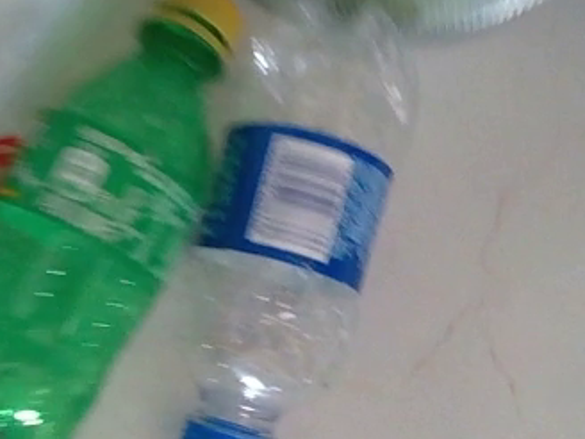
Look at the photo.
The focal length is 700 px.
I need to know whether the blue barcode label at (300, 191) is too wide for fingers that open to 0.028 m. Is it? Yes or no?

yes

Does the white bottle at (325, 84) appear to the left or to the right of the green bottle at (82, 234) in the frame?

right

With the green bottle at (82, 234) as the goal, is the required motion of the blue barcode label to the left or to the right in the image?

left

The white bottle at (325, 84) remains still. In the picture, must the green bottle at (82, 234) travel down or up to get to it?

up

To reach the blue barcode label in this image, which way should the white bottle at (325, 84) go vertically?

down

